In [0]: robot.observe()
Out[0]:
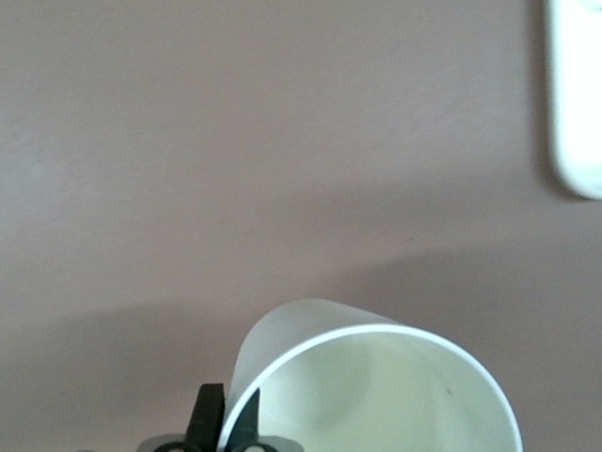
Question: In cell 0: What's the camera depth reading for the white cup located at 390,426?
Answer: ~199 millimetres

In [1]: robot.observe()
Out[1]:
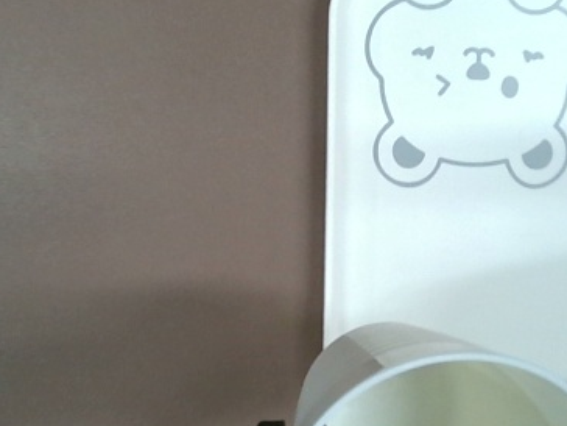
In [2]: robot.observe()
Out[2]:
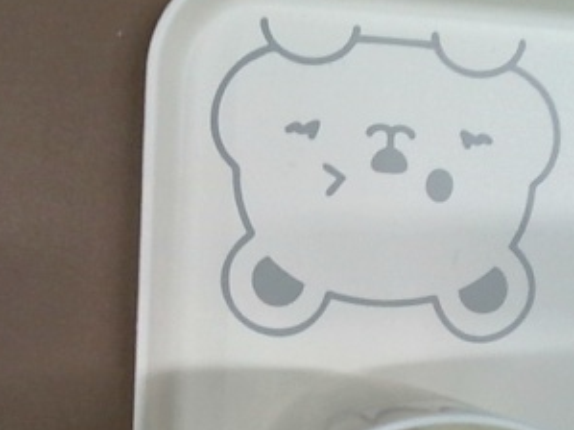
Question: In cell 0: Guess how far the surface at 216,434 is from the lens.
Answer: ~130 millimetres

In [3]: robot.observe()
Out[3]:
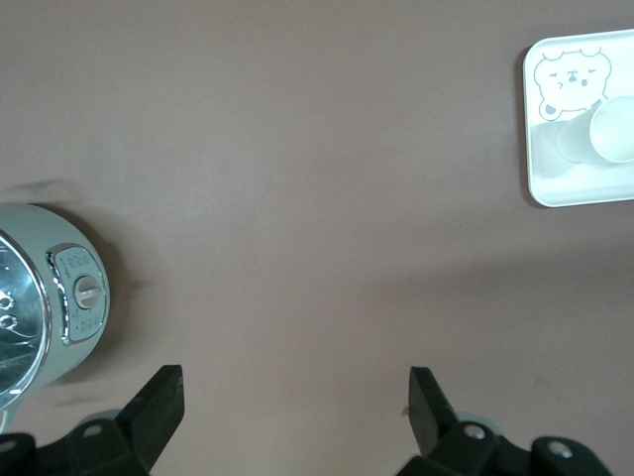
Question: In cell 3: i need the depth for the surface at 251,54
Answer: ~517 millimetres

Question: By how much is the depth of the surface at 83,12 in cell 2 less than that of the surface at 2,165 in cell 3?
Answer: 317 millimetres

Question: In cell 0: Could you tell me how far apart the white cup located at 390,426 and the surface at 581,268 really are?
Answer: ~220 millimetres

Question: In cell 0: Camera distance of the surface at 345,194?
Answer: ~322 millimetres

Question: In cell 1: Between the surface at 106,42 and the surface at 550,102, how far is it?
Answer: ~201 millimetres

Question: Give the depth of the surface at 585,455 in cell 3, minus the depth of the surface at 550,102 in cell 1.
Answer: -182 millimetres

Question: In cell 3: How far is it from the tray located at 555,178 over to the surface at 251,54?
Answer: ~449 millimetres

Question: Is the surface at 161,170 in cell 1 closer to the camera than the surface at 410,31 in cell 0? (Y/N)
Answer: Y

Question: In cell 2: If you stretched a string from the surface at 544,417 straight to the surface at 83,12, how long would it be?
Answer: ~182 millimetres

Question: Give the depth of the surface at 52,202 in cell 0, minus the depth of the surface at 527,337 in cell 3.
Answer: -256 millimetres

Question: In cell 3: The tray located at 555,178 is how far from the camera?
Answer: ~525 millimetres

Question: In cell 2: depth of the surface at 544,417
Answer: ~224 millimetres

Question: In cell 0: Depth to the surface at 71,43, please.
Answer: ~288 millimetres

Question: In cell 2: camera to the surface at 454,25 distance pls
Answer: ~225 millimetres

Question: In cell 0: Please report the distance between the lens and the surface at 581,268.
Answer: ~353 millimetres

